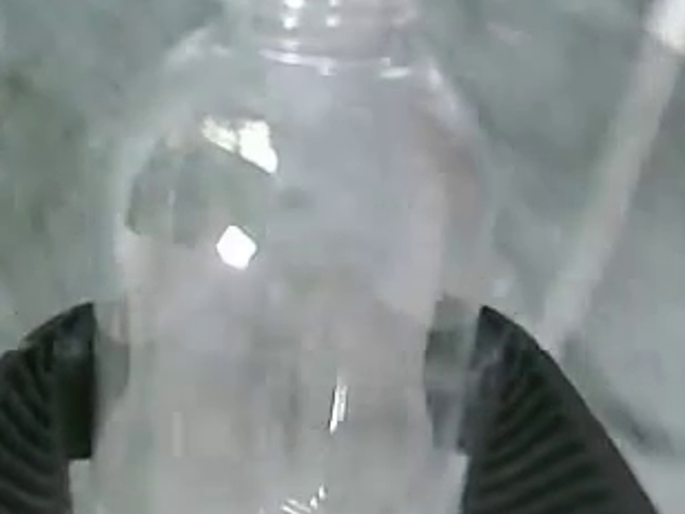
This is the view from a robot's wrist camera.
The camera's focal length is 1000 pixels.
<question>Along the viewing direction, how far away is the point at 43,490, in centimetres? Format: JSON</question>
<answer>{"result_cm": 9.8}</answer>
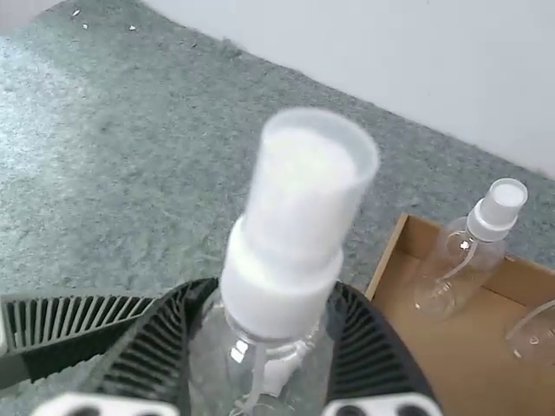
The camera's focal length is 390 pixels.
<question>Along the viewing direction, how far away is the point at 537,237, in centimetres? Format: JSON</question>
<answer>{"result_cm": 36.7}</answer>
